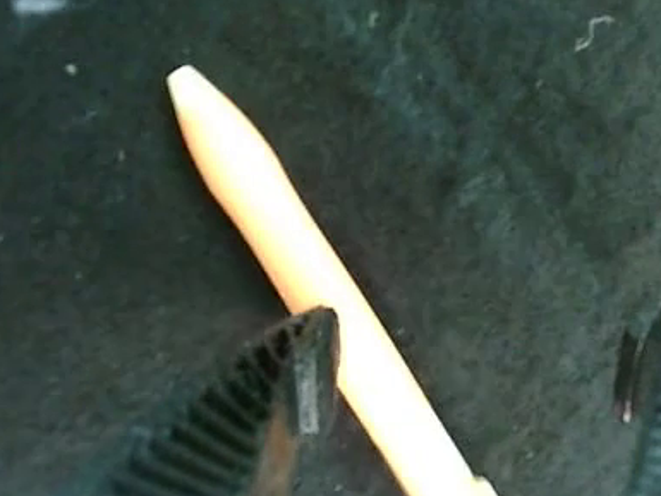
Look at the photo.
The segment joining the pen near x=351, y=320 and the surface at x=630, y=127 has a length of 2.6 inches.
The surface at x=117, y=203 and the surface at x=12, y=40 sit about 1.3 inches from each other.
Looking through the camera, the pen near x=351, y=320 is about 5.5 inches away.
In terms of distance to the camera, between the surface at x=234, y=400 and the surface at x=630, y=127 the larger belongs to the surface at x=630, y=127.
The distance between the lens and the surface at x=285, y=79 is 5.4 inches.
